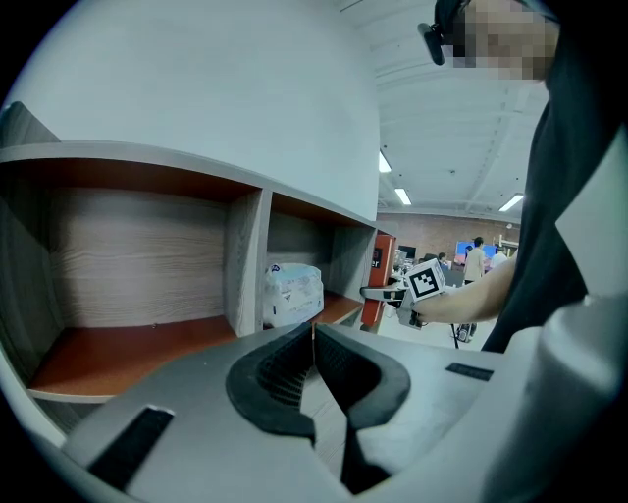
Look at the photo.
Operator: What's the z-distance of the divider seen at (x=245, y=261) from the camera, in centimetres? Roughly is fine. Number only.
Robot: 16
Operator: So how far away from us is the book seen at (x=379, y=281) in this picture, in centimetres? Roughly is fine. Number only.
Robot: 38
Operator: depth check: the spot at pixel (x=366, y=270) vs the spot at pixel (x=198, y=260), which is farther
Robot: spot at pixel (x=366, y=270)
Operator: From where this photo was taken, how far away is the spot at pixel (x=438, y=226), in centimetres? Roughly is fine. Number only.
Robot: 386
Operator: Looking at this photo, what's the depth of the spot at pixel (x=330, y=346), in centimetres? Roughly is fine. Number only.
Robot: 9
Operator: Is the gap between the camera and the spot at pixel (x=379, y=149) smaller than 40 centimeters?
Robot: no
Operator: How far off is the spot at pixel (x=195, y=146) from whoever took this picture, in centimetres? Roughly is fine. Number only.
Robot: 16
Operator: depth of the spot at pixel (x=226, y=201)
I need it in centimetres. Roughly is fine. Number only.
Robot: 21
